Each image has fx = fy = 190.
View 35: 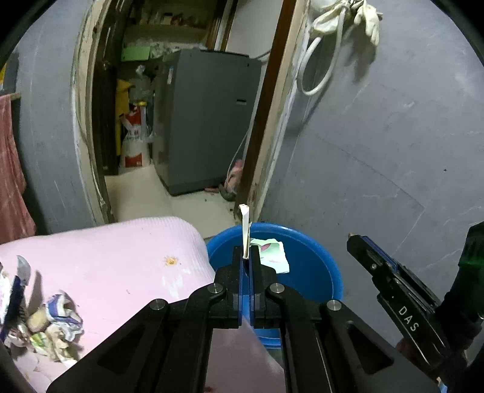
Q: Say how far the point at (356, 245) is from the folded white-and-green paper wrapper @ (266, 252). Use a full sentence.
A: The real-world distance between the point at (356, 245) and the folded white-and-green paper wrapper @ (266, 252) is approximately 8.5 cm.
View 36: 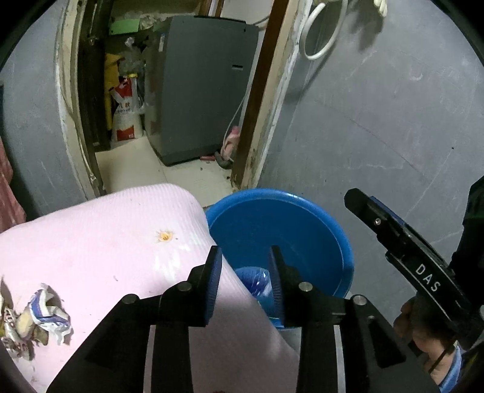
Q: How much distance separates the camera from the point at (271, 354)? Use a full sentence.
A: From where the picture was taken, the point at (271, 354) is about 10.0 cm away.
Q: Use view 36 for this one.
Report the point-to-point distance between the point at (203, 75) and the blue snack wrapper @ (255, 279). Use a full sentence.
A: The point at (203, 75) and the blue snack wrapper @ (255, 279) sit about 91.1 cm from each other.
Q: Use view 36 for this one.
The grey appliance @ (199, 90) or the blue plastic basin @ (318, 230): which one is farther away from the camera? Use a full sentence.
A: Out of the grey appliance @ (199, 90) and the blue plastic basin @ (318, 230), the one further from the camera is the grey appliance.
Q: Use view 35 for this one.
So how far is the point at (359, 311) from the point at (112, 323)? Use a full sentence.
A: The real-world distance between the point at (359, 311) and the point at (112, 323) is approximately 85.7 cm.
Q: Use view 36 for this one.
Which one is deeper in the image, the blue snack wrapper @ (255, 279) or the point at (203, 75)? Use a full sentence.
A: Of the two, the point at (203, 75) and the blue snack wrapper @ (255, 279), the farther is the point at (203, 75).
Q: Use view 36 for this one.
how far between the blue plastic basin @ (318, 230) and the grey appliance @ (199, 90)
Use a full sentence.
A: The straight-line distance between the blue plastic basin @ (318, 230) and the grey appliance @ (199, 90) is 84.4 cm.
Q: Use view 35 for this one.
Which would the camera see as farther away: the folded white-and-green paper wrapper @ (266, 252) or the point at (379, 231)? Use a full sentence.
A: Between the folded white-and-green paper wrapper @ (266, 252) and the point at (379, 231), the greater distance from the camera belongs to the point at (379, 231).
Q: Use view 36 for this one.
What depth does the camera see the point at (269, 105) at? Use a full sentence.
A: The range from the camera to the point at (269, 105) is 66.0 cm.
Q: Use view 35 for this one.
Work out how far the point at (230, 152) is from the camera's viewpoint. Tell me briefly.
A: The camera depth at the point at (230, 152) is 111.2 cm.
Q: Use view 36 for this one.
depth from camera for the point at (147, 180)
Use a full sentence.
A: The distance between the lens and the point at (147, 180) is 92.0 cm.
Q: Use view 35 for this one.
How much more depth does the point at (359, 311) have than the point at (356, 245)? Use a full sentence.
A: The depth of the point at (359, 311) exceeds that of the point at (356, 245) by 43.9 cm.
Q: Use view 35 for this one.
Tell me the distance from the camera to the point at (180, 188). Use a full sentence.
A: The point at (180, 188) has a depth from the camera of 109.1 cm.
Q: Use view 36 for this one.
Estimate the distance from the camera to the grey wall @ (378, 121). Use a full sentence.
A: By my estimate, the grey wall @ (378, 121) is 43.6 cm from the camera.
